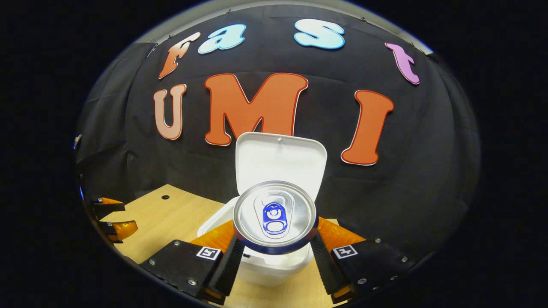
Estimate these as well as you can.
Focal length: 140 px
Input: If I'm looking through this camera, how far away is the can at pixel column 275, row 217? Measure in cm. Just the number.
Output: 7.9
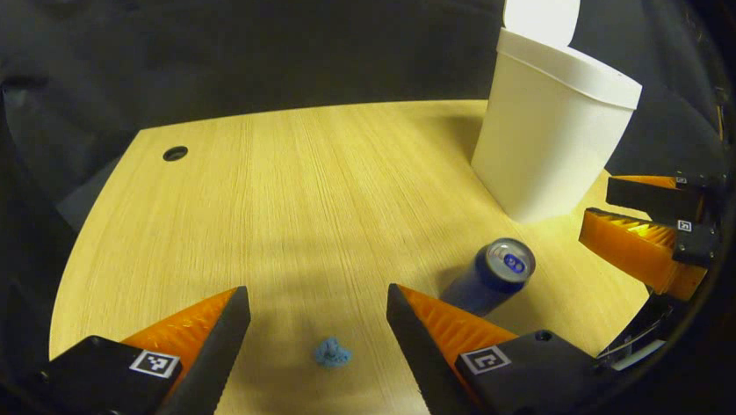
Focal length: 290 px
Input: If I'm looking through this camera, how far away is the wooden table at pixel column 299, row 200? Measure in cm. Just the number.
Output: 34.5
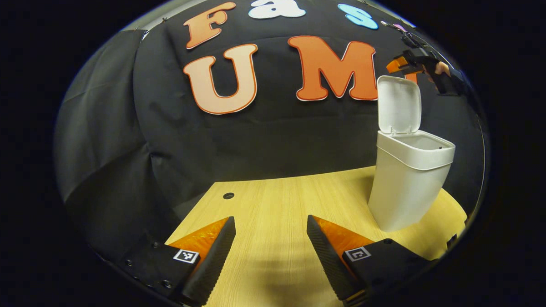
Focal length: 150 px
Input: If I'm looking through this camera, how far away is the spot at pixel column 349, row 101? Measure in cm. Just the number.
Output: 49.2
